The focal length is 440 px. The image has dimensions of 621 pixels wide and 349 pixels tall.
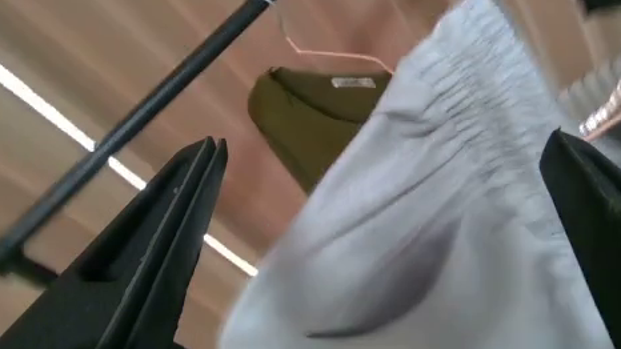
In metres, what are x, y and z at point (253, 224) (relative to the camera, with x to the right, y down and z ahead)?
(-0.101, 0.090, 0.802)

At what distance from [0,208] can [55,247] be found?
0.09 m

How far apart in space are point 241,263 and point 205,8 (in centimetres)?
44.0

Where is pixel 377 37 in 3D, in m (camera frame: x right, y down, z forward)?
(0.133, -0.269, 0.832)

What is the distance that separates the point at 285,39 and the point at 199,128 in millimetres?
213

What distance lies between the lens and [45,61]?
61.1 centimetres

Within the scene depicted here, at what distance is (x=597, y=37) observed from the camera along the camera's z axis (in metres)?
1.14

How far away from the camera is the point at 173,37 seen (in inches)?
26.50

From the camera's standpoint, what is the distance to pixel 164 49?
0.67m

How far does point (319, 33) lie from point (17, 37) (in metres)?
0.44

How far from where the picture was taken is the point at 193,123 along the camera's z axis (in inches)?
27.91

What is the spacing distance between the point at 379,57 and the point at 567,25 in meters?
0.61

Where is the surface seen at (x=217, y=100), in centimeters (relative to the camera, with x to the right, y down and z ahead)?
(-14.8, -12.1, 71.6)

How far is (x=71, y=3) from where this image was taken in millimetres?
604

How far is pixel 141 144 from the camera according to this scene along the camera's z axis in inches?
27.12

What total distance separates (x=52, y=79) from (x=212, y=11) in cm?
24.5

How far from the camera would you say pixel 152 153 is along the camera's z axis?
69.7 cm

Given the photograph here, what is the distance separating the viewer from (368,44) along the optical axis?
0.83 meters
